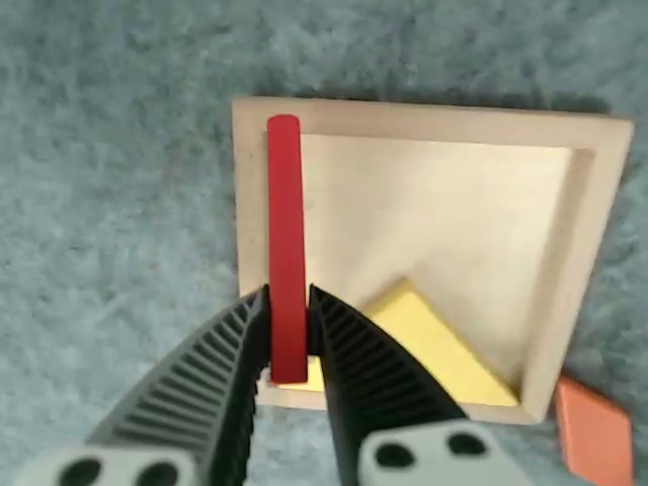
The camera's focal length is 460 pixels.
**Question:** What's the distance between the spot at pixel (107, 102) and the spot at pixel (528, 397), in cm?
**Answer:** 19.5 centimeters

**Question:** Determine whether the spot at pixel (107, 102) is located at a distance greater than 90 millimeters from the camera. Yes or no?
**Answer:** Yes

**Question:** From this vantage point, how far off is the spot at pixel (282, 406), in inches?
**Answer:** 8.0 inches

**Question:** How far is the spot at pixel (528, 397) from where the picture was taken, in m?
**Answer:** 0.185 meters

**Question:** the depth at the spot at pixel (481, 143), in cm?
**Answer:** 15.1 centimeters

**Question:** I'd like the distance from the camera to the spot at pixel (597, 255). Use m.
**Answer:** 0.169 meters

